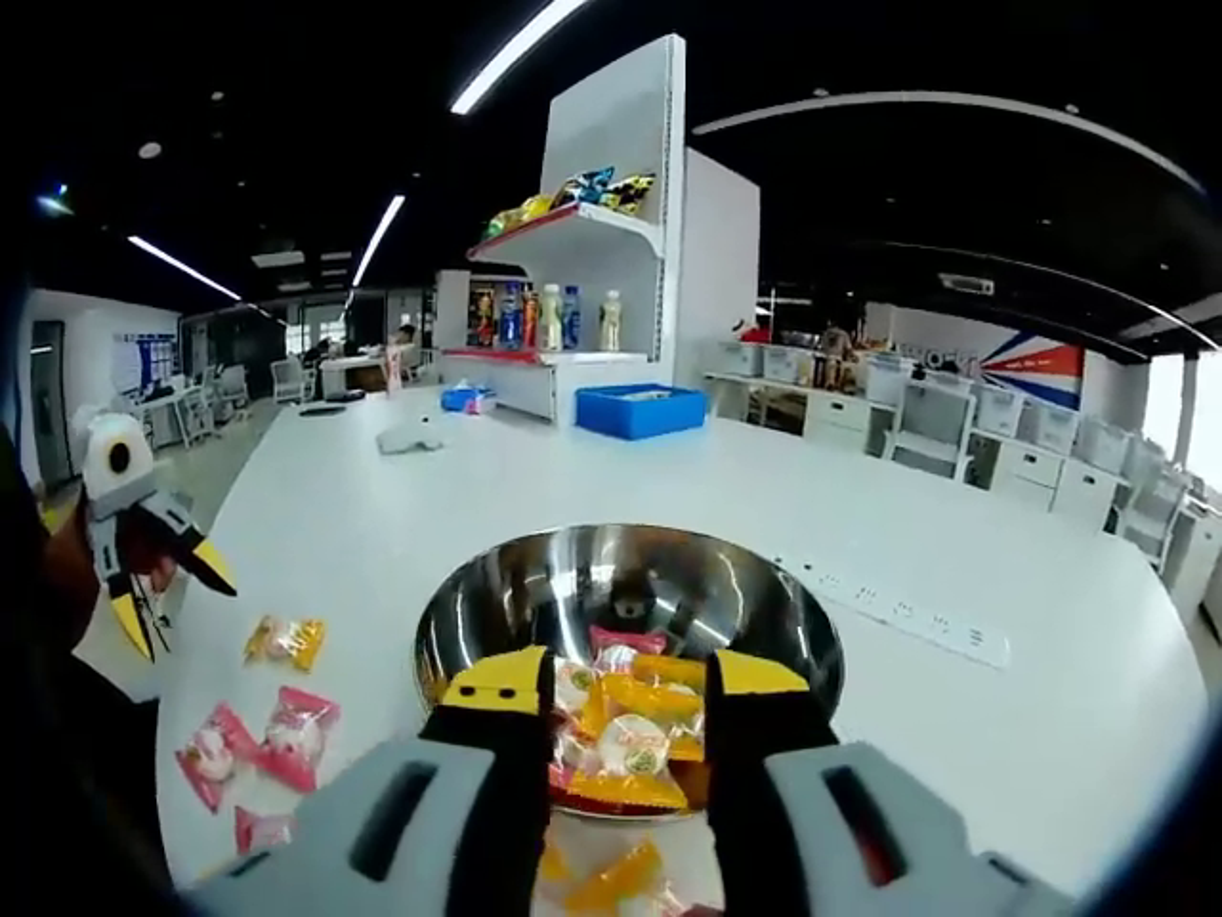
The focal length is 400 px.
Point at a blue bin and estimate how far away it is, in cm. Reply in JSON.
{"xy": [613, 409], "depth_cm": 85.0}
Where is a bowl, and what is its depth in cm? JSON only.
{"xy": [694, 587], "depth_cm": 24.0}
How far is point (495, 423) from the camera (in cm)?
95.3
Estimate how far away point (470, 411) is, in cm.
103.9
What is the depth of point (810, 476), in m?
0.66
